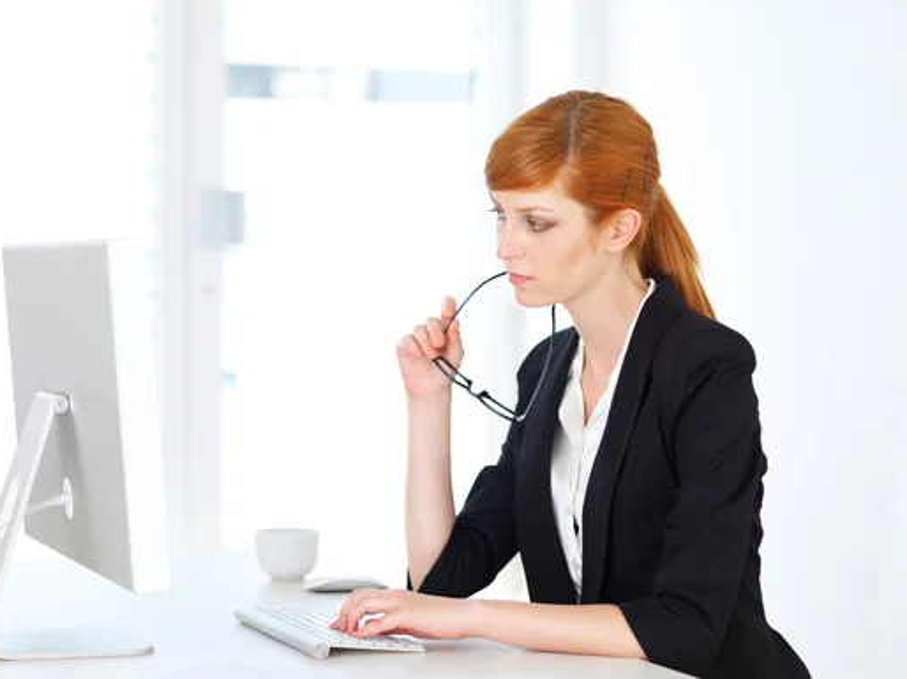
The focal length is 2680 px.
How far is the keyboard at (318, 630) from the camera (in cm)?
330.0
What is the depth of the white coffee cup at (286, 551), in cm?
372.8
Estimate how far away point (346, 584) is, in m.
3.67
